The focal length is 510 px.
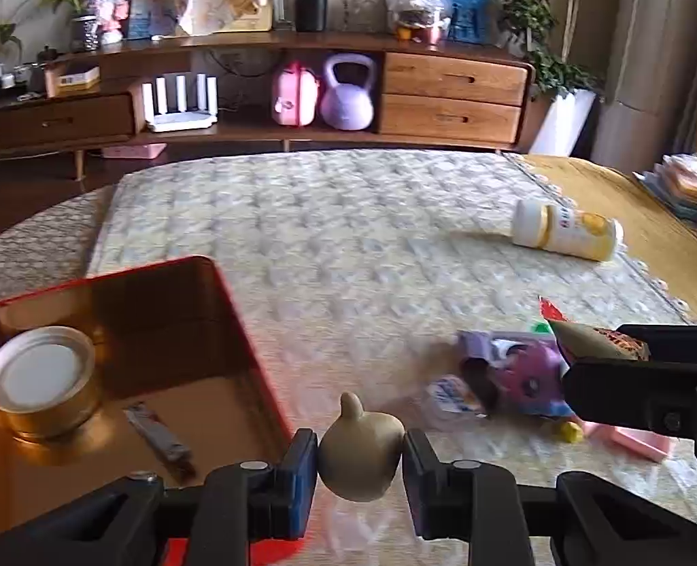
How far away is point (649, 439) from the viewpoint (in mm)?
272

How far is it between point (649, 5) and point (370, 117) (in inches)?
44.51

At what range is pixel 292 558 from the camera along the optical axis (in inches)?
8.54

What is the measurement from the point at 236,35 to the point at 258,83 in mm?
253

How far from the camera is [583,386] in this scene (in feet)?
0.420

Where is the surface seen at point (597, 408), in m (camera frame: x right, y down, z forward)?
(0.068, 0.033, 0.124)

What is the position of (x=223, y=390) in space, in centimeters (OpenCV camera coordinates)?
(-7.6, 6.4, 29.8)

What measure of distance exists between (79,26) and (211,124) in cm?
63.8

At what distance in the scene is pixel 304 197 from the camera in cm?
52.8

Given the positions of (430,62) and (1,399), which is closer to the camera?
(1,399)

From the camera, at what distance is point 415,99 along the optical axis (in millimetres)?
1623

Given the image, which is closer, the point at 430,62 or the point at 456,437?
the point at 456,437

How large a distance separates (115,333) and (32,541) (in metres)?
0.280

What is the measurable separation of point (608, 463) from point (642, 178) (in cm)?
60.4

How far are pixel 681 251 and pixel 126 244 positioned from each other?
0.602 metres

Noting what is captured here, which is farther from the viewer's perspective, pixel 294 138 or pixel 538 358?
pixel 294 138

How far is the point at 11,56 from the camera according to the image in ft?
5.304

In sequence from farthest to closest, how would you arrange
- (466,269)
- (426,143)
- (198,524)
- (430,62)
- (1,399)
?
(426,143) > (430,62) > (466,269) > (1,399) > (198,524)

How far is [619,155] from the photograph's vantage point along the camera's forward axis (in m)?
1.731

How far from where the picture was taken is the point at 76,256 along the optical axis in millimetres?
432

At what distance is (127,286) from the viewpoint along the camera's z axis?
303mm

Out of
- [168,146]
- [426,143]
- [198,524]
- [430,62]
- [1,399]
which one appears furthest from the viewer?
[168,146]

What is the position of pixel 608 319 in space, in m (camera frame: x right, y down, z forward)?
(0.218, 0.028, 0.390)
